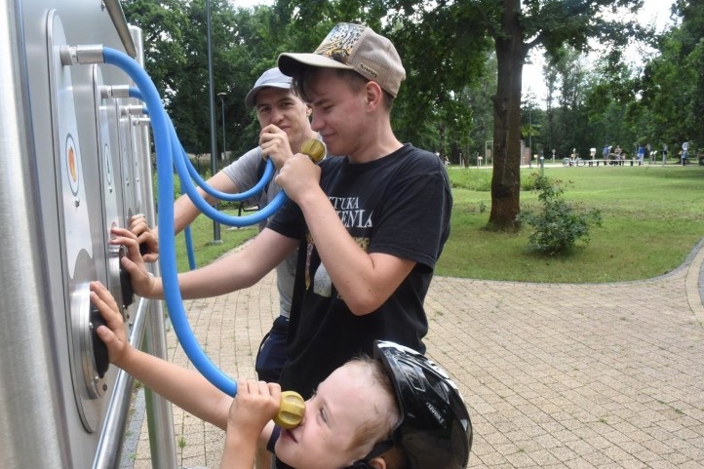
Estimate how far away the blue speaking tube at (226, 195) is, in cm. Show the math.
Opposite edges: (186, 165), (274, 172)
Real span ≈ 25.5 cm
Apparent span = sqrt((274 - 186)^2 + (172 - 165)^2) = 88 px
Focal length ≈ 610 px
Distance = focal length * real span / apparent span = 610 * 25.5 / 88 = 176.8 cm
